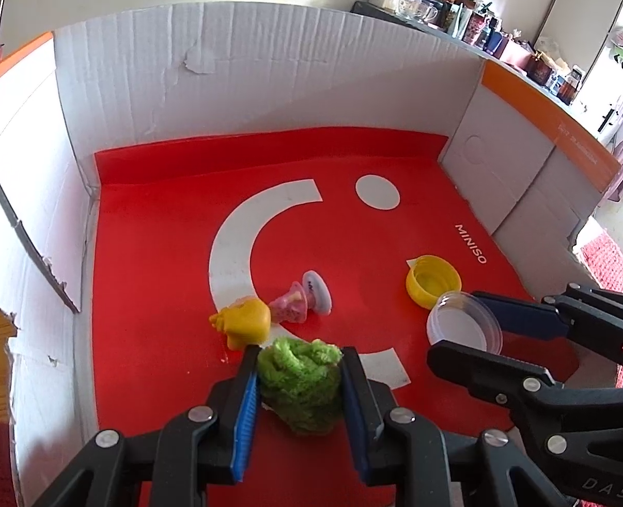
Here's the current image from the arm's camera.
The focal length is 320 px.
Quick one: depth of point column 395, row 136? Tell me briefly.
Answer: Point column 395, row 136 sits about 22.1 cm away.
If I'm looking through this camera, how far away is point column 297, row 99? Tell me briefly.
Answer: 17.7 cm or so.
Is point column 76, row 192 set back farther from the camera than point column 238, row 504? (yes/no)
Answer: yes
